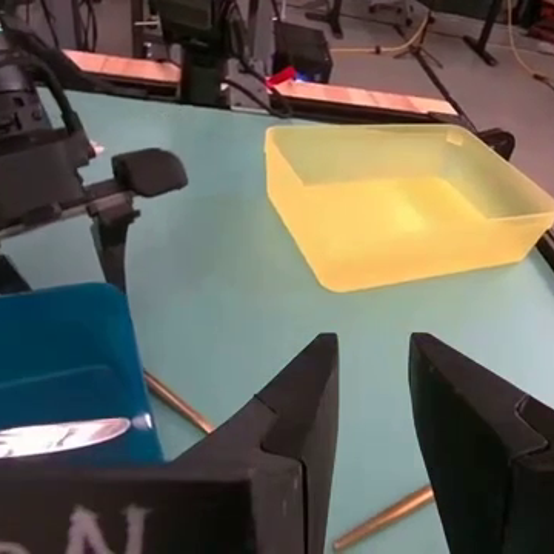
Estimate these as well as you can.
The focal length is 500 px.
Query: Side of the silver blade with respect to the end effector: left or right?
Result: left
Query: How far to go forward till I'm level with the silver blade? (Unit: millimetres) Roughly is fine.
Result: roughly 132 mm
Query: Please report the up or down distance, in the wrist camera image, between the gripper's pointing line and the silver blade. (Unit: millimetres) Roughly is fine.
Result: down 130 mm
